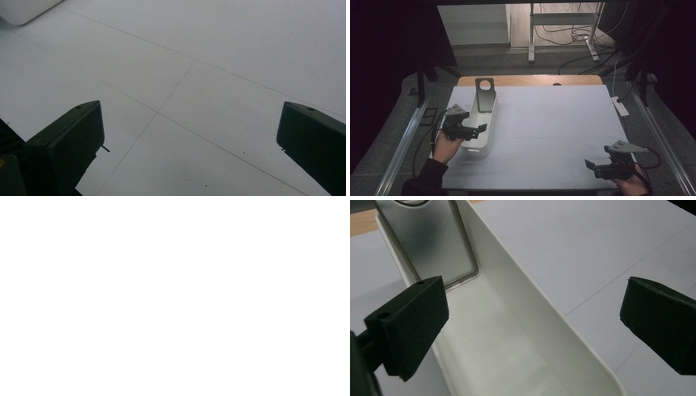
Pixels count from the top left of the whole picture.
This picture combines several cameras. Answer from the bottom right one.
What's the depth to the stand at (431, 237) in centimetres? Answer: around 21 cm
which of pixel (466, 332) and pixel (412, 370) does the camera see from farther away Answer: pixel (466, 332)
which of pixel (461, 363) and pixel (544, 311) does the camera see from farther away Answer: pixel (461, 363)
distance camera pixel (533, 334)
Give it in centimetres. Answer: around 21 cm
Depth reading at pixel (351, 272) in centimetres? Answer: around 25 cm
